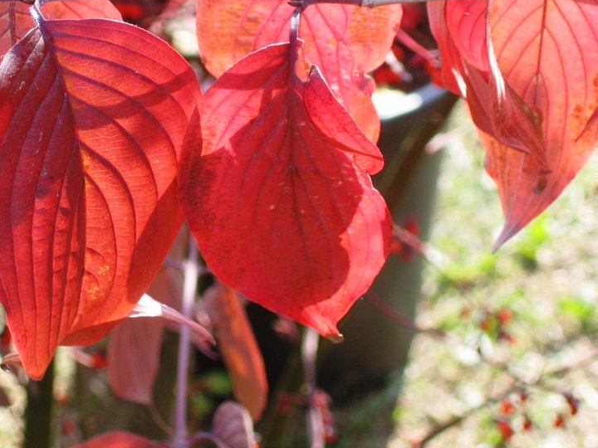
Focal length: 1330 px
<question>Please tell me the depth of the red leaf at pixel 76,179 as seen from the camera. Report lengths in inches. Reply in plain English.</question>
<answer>The red leaf at pixel 76,179 sits 13 in from the camera.</answer>
